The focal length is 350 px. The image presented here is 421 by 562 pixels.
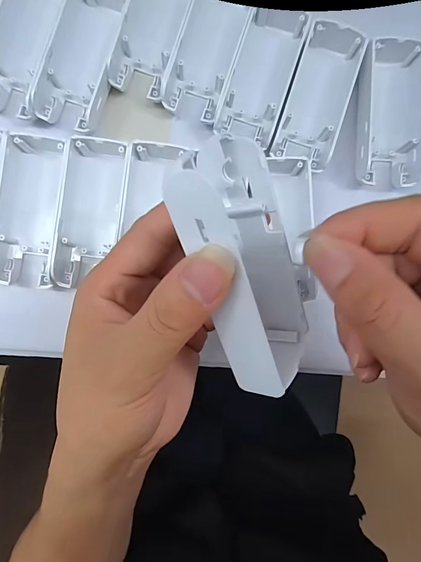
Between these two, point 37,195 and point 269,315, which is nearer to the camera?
point 269,315

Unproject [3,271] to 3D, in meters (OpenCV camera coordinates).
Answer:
(-0.152, -0.007, 0.255)

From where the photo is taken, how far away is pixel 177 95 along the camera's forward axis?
0.269 meters

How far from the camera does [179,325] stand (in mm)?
127

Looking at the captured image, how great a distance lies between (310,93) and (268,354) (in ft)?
0.784

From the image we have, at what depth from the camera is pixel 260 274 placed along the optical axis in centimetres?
19.2

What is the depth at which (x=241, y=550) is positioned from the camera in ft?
0.942

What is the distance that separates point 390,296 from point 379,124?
222 millimetres

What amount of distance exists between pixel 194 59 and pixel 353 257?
0.239m

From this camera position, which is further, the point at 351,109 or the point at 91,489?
the point at 351,109

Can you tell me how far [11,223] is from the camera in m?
0.263

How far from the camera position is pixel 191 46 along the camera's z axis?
0.916ft

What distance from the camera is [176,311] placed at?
0.411ft

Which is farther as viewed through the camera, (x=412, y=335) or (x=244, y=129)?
(x=244, y=129)

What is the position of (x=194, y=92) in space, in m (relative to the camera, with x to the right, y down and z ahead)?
(-0.013, -0.150, 0.278)

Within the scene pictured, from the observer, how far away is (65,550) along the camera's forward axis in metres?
0.218

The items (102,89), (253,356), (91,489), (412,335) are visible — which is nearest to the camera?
(412,335)

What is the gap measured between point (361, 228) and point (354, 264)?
15 mm

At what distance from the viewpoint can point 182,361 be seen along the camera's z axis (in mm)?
190

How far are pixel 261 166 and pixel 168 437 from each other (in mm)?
144

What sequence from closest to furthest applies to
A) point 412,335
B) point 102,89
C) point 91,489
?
point 412,335 → point 91,489 → point 102,89

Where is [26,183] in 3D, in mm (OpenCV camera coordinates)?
(-140, -74, 265)
